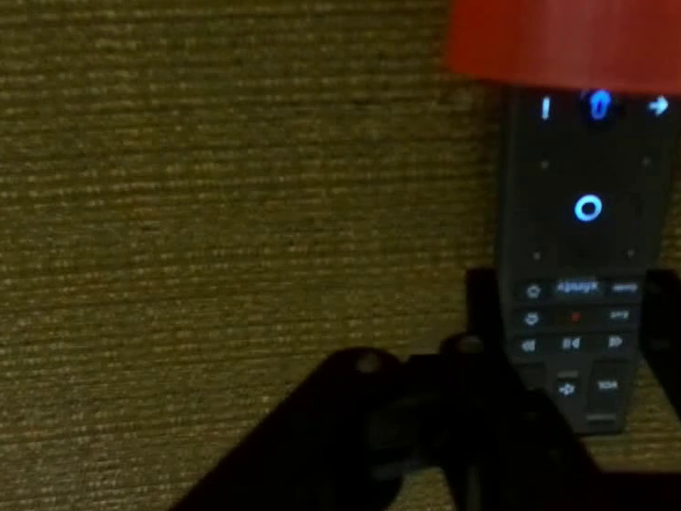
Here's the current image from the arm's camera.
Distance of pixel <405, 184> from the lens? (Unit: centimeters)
Roughly 18.5cm from the viewpoint.
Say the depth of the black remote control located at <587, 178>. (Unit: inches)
Approximately 6.0in.
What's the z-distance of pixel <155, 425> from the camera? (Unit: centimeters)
The depth is 22.5cm.
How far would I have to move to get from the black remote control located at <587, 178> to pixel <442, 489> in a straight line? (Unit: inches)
I get 5.0in.
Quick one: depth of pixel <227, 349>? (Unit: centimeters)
The camera is 21.1cm from pixel <227, 349>.
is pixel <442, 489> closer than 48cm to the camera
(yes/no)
yes
